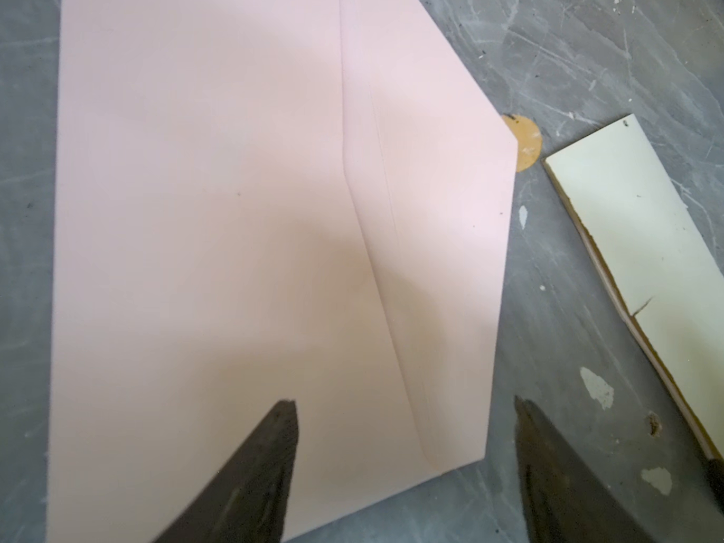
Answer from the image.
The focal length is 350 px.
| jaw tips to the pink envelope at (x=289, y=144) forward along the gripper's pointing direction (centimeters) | 7.5 |
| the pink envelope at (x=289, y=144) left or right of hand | left |
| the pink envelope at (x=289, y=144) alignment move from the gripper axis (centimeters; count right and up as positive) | -4.4, 5.0 |
